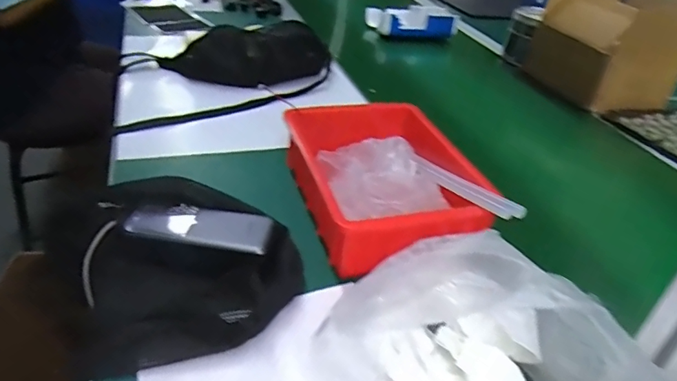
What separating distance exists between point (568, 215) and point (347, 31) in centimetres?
143.3

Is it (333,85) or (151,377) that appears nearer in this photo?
(151,377)

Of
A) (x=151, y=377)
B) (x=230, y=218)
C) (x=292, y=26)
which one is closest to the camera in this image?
(x=151, y=377)

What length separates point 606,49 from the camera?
2.793 ft

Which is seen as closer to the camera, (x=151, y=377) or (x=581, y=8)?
(x=151, y=377)

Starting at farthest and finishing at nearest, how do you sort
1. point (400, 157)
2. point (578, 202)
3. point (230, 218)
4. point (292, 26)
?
point (578, 202)
point (292, 26)
point (400, 157)
point (230, 218)

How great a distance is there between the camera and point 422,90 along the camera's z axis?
0.935 meters

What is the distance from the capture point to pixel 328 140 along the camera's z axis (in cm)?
59.0

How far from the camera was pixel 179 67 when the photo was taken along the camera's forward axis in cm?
76.5

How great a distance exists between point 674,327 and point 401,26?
892 mm

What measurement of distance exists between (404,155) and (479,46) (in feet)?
2.380

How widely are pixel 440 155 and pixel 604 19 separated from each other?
0.448 m

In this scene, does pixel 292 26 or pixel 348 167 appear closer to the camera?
pixel 348 167

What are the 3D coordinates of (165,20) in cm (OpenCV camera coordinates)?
(-35.9, -35.2, 103.3)

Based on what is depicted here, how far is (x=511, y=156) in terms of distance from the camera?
101.9cm

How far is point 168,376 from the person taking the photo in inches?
14.65

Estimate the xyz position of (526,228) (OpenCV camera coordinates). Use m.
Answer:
(0.398, 0.081, 1.056)

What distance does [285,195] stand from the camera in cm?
70.6

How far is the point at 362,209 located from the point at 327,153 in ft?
0.332

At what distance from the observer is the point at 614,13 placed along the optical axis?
82.7cm

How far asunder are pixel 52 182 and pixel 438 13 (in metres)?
1.326

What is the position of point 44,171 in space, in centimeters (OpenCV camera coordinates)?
(-90.9, -5.9, 154.3)

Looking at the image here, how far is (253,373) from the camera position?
0.378 m
